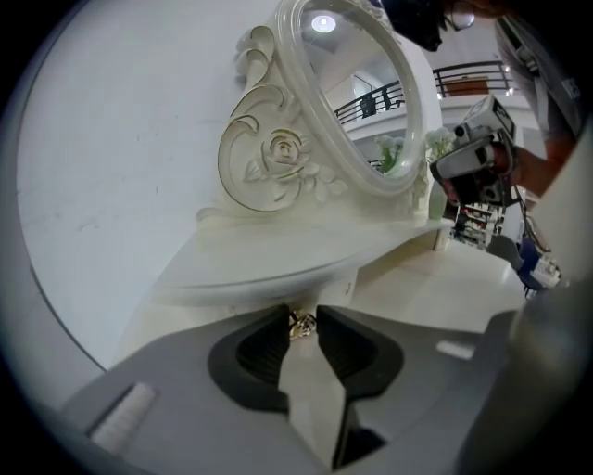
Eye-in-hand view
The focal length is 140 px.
Give the pixel coordinates of a carved rose.
(283, 149)
